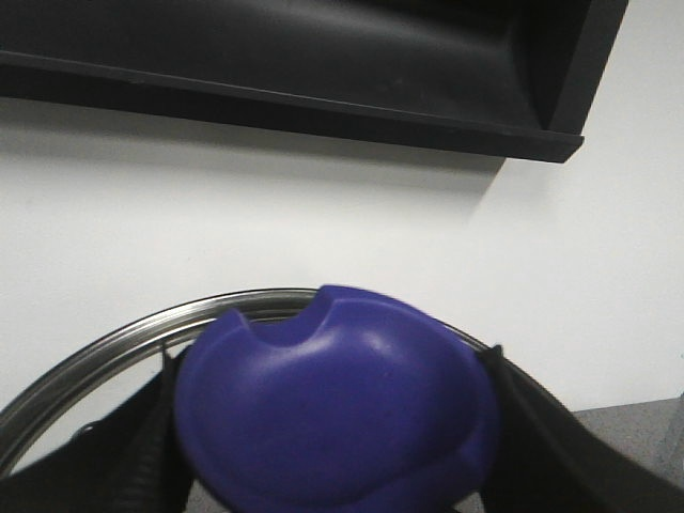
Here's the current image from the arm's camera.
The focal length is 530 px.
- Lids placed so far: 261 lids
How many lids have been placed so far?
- 261 lids
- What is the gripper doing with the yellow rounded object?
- It's purple, not yellow.
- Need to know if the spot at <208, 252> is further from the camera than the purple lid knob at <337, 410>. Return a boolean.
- True
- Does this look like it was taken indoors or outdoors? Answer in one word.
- Indoors
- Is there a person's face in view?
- No, there is no face in view.
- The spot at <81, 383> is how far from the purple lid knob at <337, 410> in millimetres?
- Roughly 108 mm.
